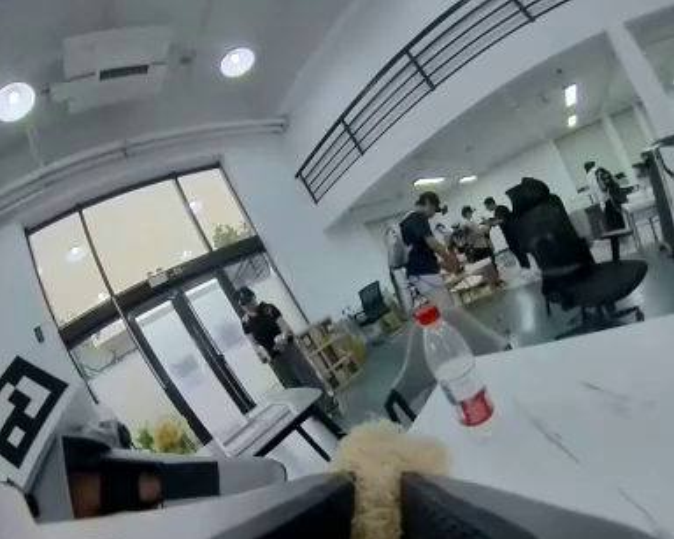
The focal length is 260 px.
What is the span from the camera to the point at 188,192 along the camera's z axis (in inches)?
175.99

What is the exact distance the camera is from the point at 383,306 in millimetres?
4343

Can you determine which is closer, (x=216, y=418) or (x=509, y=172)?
(x=216, y=418)

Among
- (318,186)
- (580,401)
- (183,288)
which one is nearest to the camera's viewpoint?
(580,401)

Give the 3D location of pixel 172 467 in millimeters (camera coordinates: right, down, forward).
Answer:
(-94, 99, 108)

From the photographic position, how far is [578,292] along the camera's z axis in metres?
1.100

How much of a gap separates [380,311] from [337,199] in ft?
7.039

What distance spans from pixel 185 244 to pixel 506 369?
463.6cm

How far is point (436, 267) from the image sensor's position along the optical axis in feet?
6.870

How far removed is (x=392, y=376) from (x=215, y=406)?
104.81 inches

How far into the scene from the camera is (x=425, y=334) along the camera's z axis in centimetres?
34.2

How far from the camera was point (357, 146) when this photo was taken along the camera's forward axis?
14.209ft

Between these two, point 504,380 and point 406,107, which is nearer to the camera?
point 504,380

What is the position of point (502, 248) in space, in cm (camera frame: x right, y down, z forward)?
(338.0, -58.2, 491.2)

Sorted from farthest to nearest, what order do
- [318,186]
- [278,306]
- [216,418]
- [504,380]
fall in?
[318,186] > [278,306] > [216,418] > [504,380]

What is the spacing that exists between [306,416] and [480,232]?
451.0 centimetres

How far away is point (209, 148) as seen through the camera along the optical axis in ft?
15.225

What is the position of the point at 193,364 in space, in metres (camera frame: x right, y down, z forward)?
(-2.140, 1.275, 3.552)

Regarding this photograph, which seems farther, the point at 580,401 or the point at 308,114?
the point at 308,114

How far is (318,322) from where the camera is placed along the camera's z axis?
335.7cm

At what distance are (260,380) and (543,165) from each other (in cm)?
659.0

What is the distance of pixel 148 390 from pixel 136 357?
1.609 ft

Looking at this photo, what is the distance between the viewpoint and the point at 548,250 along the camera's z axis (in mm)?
1349
